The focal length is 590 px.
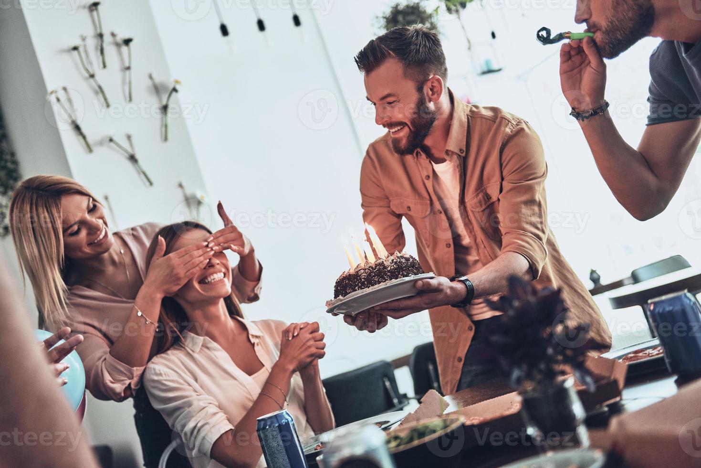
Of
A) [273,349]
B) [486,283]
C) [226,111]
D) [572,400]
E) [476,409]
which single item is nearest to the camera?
[572,400]

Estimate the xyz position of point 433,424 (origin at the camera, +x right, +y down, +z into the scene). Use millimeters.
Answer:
(154, 354, 1099)

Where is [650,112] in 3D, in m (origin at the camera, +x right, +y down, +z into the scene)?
(0.94, -0.38, 1.85)

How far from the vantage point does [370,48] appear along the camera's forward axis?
7.91ft

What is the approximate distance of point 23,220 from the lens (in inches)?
106

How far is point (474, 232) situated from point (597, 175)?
10.8 ft

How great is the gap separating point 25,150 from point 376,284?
3704 mm

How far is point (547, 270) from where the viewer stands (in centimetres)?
217

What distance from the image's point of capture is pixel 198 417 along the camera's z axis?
2.08 meters

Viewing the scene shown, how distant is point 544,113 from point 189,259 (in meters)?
4.10

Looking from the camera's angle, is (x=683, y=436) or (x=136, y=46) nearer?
(x=683, y=436)

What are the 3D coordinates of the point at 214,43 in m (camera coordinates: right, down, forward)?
(-1.16, -1.62, 5.01)

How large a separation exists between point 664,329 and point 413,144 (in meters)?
1.32

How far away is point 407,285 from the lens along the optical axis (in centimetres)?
175

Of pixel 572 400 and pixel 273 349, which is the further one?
pixel 273 349

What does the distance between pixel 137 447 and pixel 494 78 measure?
169 inches

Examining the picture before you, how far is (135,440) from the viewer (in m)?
3.93

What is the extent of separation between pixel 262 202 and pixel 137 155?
3.77ft

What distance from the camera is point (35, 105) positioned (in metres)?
4.06

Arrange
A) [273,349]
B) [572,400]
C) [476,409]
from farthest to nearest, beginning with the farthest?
[273,349]
[476,409]
[572,400]

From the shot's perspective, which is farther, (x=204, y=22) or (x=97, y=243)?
(x=204, y=22)

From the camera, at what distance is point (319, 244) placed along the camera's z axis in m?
5.06

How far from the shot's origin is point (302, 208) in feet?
16.5
